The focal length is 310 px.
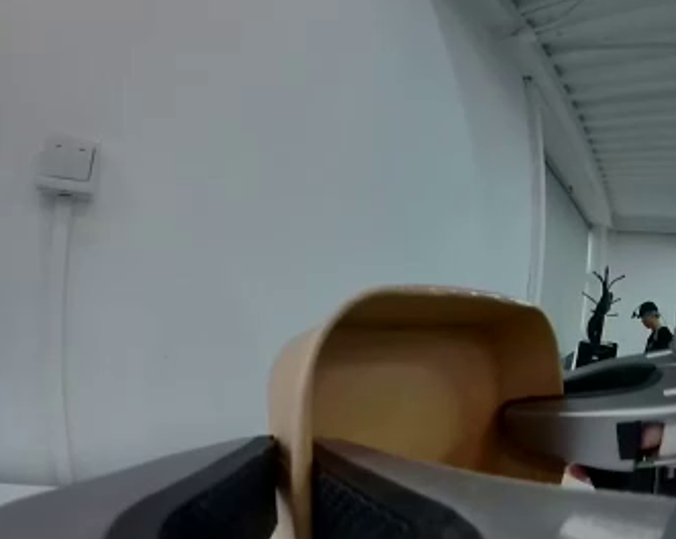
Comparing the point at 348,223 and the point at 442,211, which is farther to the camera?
the point at 442,211

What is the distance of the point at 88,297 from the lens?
14.10 inches

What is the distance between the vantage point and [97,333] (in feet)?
1.200

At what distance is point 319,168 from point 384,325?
535 millimetres

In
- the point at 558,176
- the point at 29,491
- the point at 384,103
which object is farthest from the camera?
the point at 558,176

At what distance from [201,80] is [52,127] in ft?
0.842

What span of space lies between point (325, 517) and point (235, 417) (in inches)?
20.29

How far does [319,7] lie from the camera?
608mm

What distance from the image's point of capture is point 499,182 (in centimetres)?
122.7

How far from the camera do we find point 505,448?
16.3cm

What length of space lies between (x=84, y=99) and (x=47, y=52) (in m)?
0.104

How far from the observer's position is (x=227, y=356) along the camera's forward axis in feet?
1.667

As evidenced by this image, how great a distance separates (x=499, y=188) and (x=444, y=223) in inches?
19.50

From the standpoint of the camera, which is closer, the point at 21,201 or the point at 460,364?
the point at 460,364

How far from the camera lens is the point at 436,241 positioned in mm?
910

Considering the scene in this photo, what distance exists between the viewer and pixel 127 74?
0.371 metres

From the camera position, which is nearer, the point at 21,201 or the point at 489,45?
the point at 21,201

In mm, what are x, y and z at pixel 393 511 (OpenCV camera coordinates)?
(15, 55, 61)

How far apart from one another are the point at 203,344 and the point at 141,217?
0.234 meters

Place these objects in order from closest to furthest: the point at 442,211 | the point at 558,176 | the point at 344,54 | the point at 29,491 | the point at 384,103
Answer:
the point at 29,491
the point at 344,54
the point at 384,103
the point at 442,211
the point at 558,176

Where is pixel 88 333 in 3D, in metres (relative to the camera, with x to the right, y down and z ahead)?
(-0.365, 0.095, 0.358)

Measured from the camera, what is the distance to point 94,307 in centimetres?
36.4

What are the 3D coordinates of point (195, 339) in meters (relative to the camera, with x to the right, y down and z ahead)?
(-0.237, 0.119, 0.469)
